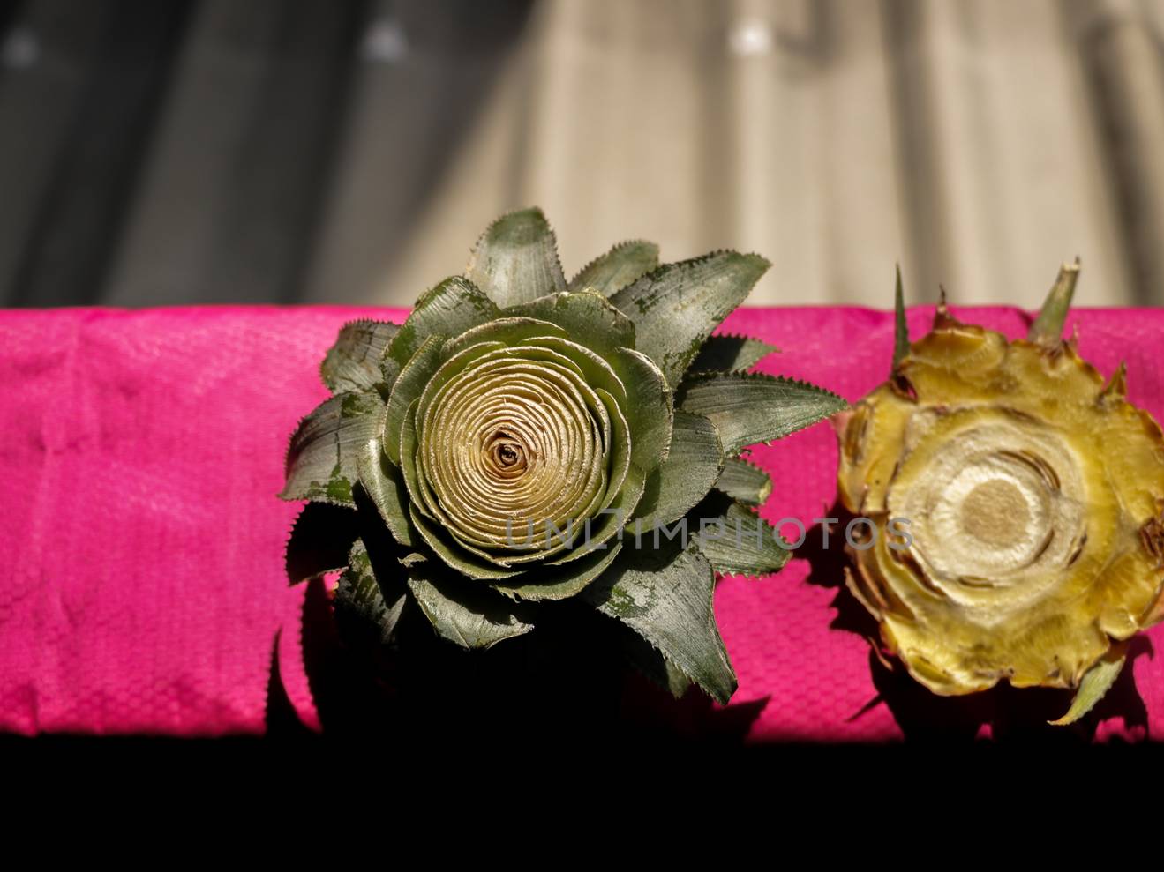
If I'm looking through this camera, how far away is the pineapple crown @ (547, 450) in centimetres?

27.2

the depth at the green pineapple leaf @ (755, 406) in centimetres?

29.6

Range to the dried leaf tip @ (900, 324) in centimetres?

31.1

